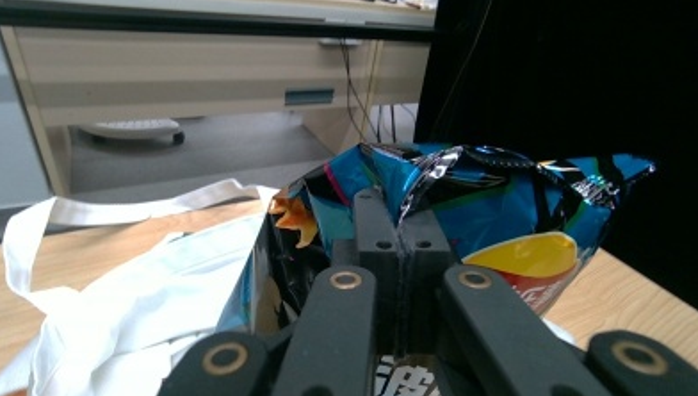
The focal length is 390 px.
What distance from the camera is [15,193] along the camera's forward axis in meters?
1.16

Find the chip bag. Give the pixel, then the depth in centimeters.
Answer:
(503, 214), 11.8 centimeters

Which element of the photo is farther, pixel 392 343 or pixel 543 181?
pixel 543 181

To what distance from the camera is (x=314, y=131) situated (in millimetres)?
2067

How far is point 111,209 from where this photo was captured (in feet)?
1.36

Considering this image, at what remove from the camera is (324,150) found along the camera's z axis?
1.94 meters

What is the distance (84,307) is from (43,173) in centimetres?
120.5

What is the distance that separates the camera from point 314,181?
15.8 centimetres

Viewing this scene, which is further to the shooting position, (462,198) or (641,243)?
(641,243)

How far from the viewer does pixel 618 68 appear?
1.14 meters

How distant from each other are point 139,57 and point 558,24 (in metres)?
1.35

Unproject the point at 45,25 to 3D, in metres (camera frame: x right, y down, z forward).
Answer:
(-0.673, -0.381, 0.844)

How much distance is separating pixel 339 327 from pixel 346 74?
61.73 inches

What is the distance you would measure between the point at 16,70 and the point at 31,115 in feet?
0.41

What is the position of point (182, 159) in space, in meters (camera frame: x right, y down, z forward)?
(-0.732, -0.168, 1.691)

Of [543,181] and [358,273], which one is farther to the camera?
[543,181]

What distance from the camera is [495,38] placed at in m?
1.34

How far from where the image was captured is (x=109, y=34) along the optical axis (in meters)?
1.11
